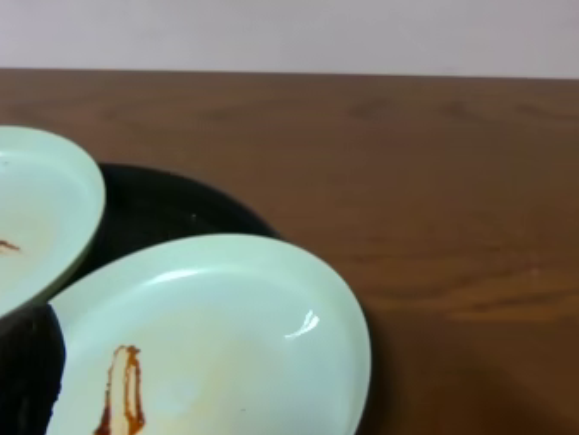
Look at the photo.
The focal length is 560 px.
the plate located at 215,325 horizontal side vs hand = left
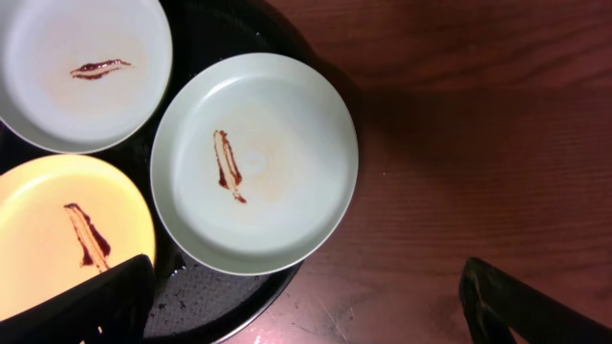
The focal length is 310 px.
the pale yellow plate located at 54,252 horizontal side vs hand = left
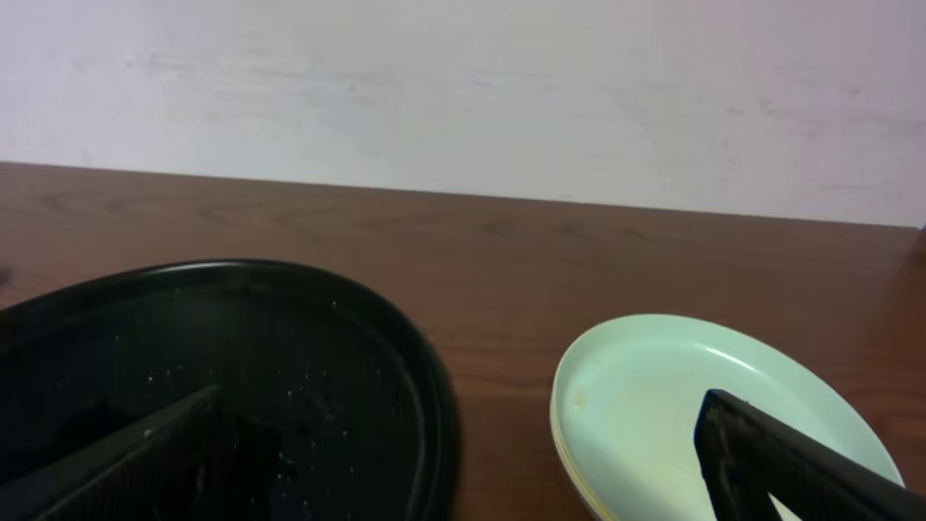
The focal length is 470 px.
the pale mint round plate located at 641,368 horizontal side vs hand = right
